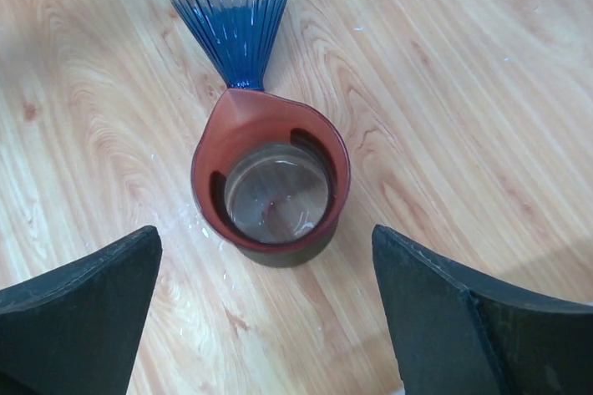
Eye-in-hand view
Still short of the small dark blue ribbed cone after the jaws advance 8cm straight ahead? Yep
If the gripper were to line up with the small dark blue ribbed cone, would it shift left or right? Answer in a sentence. Relative to my fingers, the small dark blue ribbed cone is on my left.
